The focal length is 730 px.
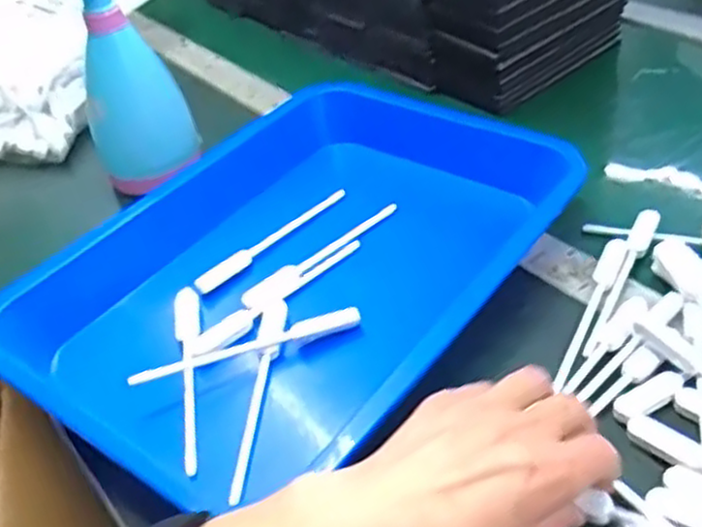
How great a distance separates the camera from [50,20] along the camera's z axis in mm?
783

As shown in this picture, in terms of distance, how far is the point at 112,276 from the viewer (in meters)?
0.530

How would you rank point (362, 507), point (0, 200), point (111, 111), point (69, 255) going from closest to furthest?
point (362, 507) → point (69, 255) → point (111, 111) → point (0, 200)

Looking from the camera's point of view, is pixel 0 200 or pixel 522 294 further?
pixel 0 200

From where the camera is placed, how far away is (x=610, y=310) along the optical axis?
458 mm

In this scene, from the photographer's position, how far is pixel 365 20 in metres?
0.730

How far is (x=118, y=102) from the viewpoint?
24.23 inches

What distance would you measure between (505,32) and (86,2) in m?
0.337

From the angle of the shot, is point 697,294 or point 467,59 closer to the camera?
point 697,294

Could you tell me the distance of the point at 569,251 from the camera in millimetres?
509

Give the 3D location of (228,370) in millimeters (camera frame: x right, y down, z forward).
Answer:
(-79, 69, 475)

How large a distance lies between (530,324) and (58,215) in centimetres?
46.1

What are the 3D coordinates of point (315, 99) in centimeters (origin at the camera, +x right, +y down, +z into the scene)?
(-3.0, -13.9, 61.7)

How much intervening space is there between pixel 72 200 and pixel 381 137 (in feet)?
0.980

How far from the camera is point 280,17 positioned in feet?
2.845

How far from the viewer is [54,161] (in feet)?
2.225

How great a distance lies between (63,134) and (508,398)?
20.57 inches

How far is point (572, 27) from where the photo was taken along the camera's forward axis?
2.240 feet

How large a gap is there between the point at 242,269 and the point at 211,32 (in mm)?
564

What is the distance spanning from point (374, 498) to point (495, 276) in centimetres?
19.6

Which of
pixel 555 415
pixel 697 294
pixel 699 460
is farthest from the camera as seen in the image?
pixel 697 294

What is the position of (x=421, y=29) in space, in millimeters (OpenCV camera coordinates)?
(67, -221, 685)

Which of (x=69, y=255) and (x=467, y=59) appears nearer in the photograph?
(x=69, y=255)
